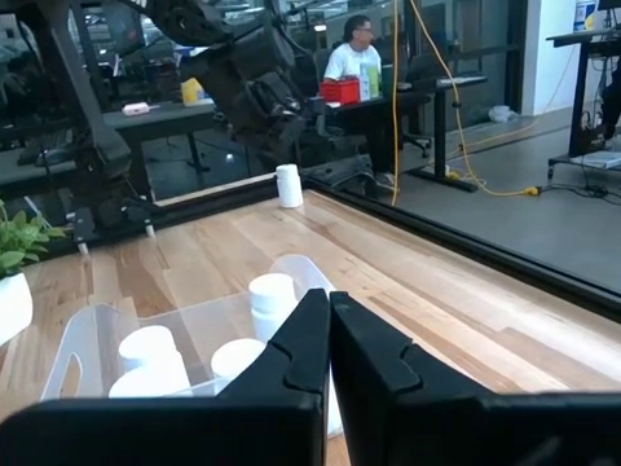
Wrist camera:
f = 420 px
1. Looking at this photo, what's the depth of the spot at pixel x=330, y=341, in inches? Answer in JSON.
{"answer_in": 3.2}
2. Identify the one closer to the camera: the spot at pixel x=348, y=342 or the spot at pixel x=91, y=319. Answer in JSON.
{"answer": "spot at pixel x=348, y=342"}
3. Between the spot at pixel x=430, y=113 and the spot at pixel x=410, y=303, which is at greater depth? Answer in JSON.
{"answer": "spot at pixel x=430, y=113"}
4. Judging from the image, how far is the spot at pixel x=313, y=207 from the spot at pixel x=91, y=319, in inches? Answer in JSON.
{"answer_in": 17.8}
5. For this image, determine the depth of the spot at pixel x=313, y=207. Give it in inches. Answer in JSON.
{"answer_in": 28.6}
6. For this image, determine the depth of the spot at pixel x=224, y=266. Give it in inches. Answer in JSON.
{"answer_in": 22.1}
